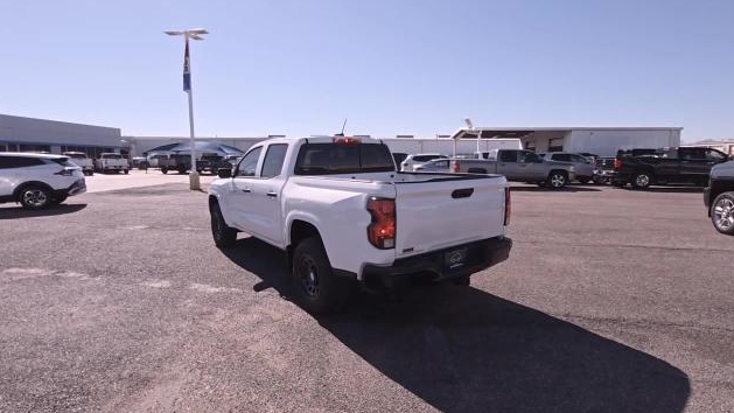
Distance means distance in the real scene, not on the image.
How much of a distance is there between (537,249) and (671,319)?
9.93 ft

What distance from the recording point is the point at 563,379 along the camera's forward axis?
301cm

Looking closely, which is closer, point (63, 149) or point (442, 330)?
point (442, 330)

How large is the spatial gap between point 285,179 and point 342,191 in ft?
4.48

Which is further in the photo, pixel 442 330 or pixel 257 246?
pixel 257 246

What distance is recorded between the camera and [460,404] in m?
2.73

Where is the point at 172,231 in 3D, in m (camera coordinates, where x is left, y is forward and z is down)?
(4.23, 8.76, 0.54)

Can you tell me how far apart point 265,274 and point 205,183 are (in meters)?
19.4

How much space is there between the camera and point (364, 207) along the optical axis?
11.3ft

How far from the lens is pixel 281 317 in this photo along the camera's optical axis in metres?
4.20

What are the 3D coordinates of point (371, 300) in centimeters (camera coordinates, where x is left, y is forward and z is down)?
(-6, 468, 109)

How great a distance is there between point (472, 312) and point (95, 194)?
1847 centimetres

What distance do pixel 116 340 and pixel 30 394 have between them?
2.82ft

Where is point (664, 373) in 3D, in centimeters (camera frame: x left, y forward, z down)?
(-226, 307, 127)

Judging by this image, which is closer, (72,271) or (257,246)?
(72,271)

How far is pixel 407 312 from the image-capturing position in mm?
4329

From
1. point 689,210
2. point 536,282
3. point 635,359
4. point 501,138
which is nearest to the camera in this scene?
point 635,359

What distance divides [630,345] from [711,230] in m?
7.18

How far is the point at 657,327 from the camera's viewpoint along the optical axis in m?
3.89

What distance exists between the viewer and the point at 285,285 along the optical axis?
206 inches

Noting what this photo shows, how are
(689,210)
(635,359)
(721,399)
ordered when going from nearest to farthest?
(721,399), (635,359), (689,210)

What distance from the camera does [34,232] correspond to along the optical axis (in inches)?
342

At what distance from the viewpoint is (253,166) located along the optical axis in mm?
5893
